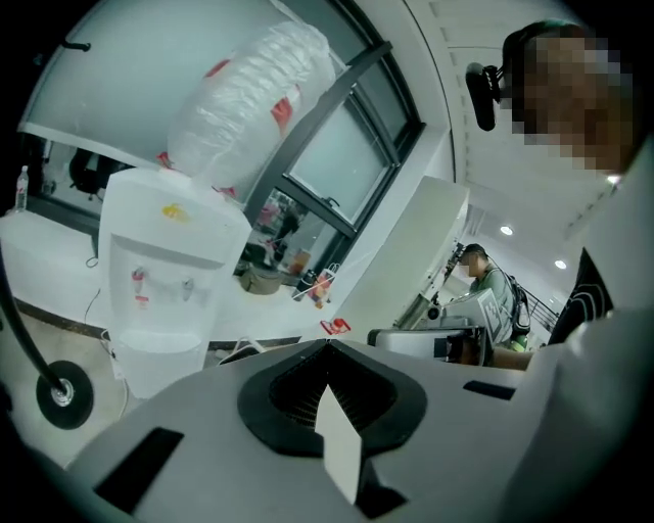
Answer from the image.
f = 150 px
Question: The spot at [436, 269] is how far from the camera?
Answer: 117.9 cm

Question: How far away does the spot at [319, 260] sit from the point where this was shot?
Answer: 161.1 cm

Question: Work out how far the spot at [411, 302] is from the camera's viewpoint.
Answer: 110.9 cm

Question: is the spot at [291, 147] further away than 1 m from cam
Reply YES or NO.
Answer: NO

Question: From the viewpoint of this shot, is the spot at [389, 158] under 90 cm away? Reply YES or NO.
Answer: NO

